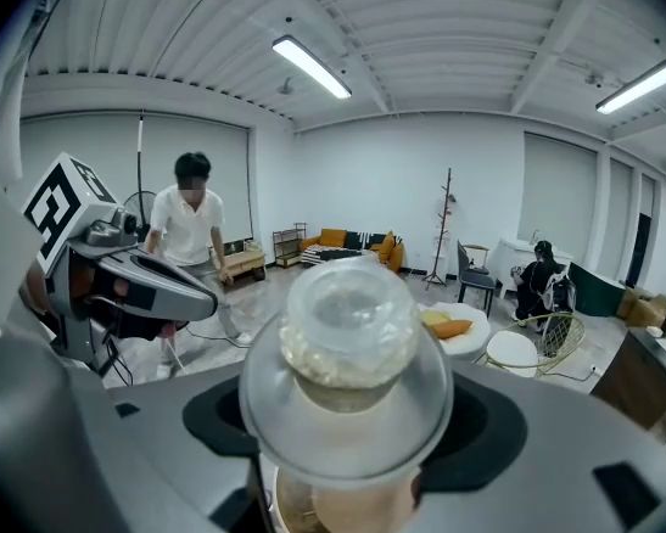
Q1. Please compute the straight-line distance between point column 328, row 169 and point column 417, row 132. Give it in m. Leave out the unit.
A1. 1.68

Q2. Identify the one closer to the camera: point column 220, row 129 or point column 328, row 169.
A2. point column 220, row 129

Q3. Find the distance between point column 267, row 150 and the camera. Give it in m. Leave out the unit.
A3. 2.90

